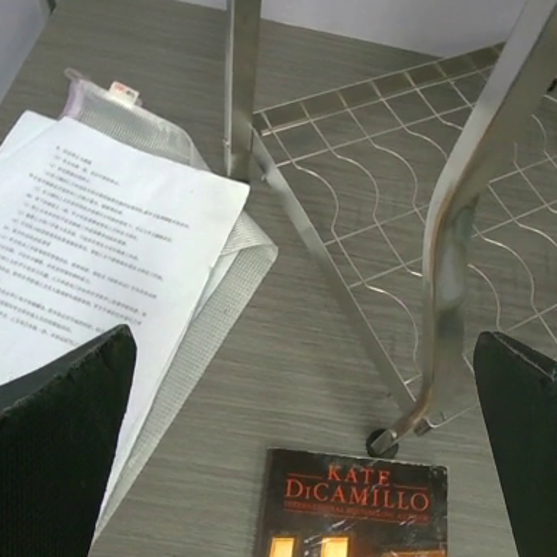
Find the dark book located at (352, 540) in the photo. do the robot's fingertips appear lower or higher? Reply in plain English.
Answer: In the photo, the robot's fingertips appear higher than the dark book located at (352, 540).
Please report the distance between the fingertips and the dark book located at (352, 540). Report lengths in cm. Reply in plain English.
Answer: The gap from the gripper tips to the dark book located at (352, 540) is around 27.7 cm.
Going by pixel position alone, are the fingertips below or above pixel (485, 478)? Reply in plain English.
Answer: The fingertips appear above pixel (485, 478) in the photo.
